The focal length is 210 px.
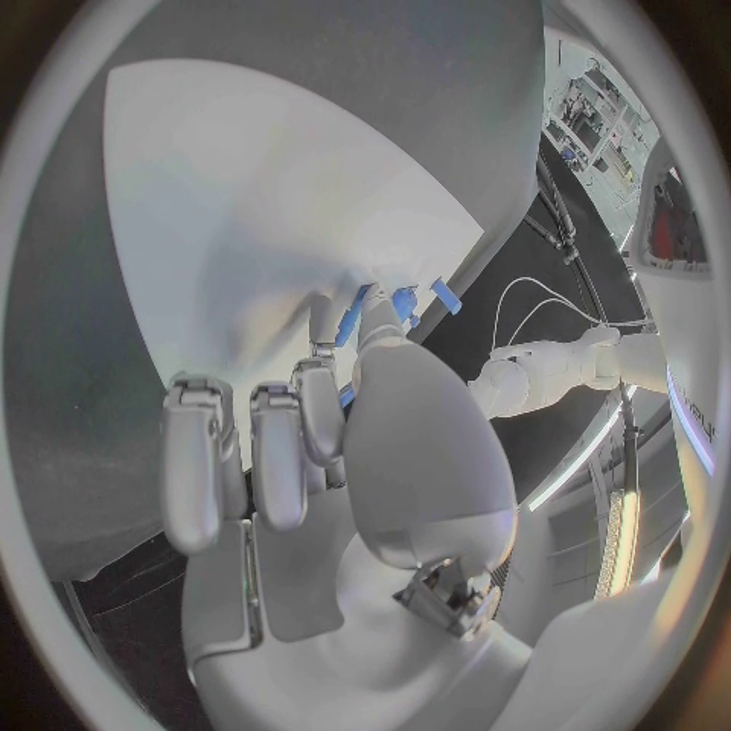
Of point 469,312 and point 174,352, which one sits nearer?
point 174,352

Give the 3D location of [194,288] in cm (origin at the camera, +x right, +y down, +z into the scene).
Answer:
(-6.0, -2.3, 5.9)

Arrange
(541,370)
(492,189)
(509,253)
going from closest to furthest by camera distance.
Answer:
(492,189)
(541,370)
(509,253)

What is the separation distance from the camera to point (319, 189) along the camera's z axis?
6.9 cm

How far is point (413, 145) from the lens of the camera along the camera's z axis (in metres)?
0.08

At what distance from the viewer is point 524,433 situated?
85.7cm

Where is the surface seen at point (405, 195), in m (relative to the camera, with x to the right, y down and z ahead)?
(0.028, -0.080, 0.103)

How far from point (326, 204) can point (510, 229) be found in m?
0.62

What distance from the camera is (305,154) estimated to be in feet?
0.18

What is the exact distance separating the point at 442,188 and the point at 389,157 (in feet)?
0.22

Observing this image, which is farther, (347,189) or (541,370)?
(541,370)

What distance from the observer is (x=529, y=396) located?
0.977ft

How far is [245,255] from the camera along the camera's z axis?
0.222ft

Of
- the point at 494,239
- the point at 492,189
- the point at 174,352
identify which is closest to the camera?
the point at 174,352

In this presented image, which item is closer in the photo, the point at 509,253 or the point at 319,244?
the point at 319,244

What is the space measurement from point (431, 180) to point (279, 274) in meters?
0.10

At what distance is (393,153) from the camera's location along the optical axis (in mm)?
76

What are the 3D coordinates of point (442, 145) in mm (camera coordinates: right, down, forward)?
(50, -103, 88)

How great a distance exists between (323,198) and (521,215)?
2.143ft

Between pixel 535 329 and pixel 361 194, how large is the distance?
0.77 m

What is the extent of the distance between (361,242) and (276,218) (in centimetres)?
5.6

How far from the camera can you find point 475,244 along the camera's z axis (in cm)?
28.4

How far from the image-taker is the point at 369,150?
0.07 metres
